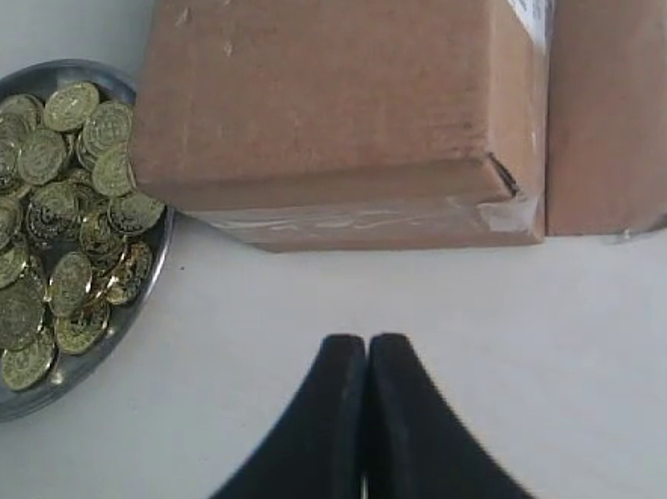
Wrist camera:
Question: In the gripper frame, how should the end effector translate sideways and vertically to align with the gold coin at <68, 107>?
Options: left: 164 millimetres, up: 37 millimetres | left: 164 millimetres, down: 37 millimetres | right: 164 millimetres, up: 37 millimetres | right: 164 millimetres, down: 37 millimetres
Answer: left: 164 millimetres, down: 37 millimetres

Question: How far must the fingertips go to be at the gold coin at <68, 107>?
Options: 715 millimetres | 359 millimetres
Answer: 359 millimetres

